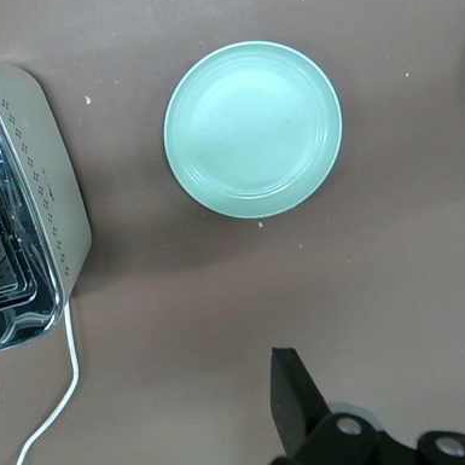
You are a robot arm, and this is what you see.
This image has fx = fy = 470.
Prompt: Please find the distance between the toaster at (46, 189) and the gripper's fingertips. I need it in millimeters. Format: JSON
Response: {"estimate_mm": 282}

